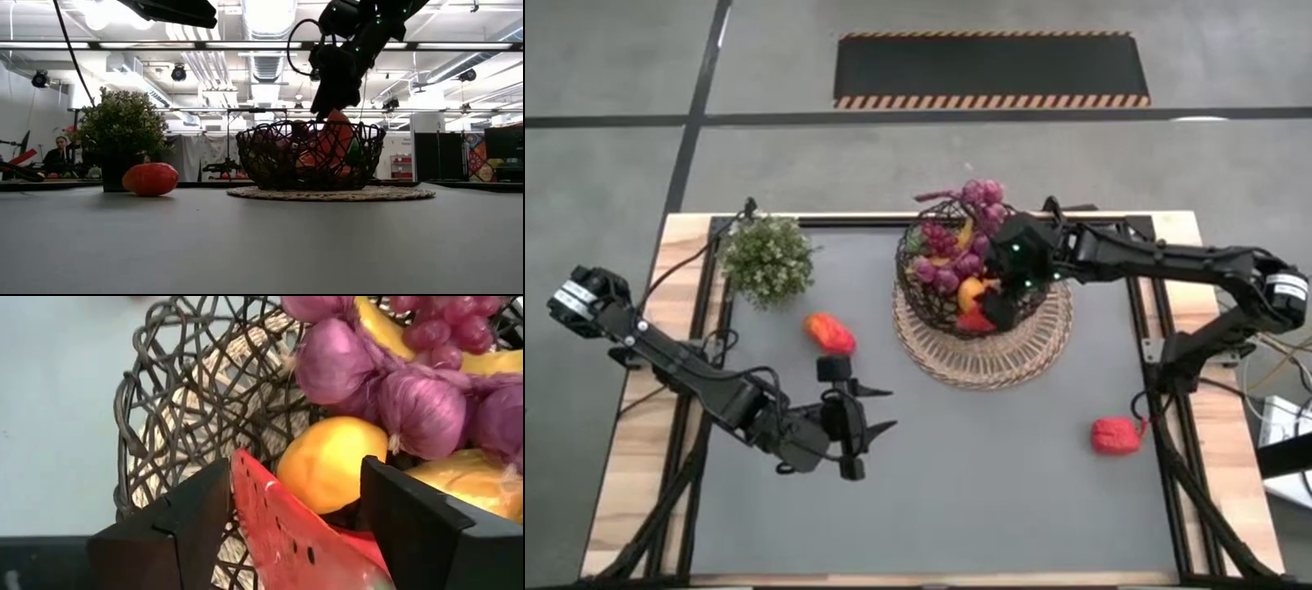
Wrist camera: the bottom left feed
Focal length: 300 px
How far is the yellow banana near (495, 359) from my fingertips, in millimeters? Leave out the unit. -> 156
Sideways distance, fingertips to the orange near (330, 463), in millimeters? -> 22 to the right
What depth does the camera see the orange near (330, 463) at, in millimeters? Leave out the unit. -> 170
